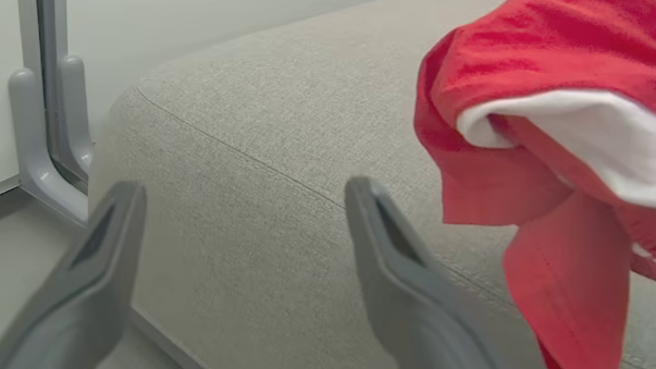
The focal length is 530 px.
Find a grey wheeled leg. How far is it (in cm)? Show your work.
Location: (47, 186)
Edges: (9, 82), (63, 215)
Size in pixels = √((63 - 9)² + (215 - 82)²) = 144 px
Physical size ≈ 19.5 cm
Distance = focal length · physical size / size in pixels = 530 · 19.5 / 144 = 71.8 cm
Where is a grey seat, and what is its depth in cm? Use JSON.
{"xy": [245, 130], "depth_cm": 43.5}
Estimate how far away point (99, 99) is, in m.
0.842
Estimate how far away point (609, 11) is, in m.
0.193
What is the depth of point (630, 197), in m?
0.157
